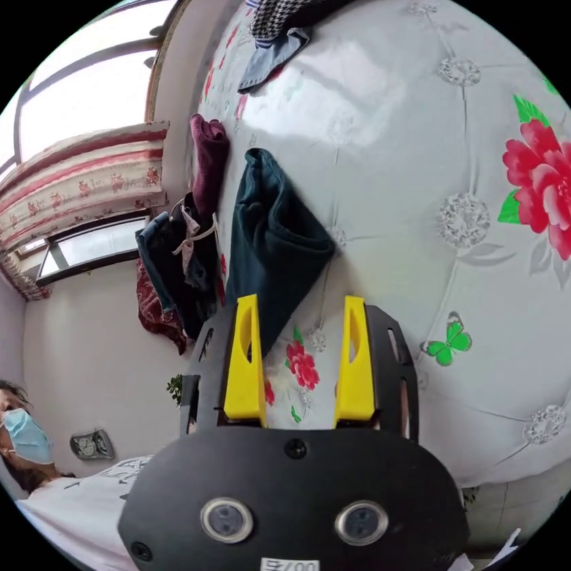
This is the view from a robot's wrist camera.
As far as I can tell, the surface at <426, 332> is 11.2 cm from the camera.
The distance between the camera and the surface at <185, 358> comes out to 166.2 cm.
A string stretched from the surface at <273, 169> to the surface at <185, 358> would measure 194.2 cm.
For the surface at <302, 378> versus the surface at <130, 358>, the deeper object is the surface at <130, 358>.
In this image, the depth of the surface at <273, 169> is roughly 23.8 cm.
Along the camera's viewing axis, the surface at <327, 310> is 20.6 cm out.
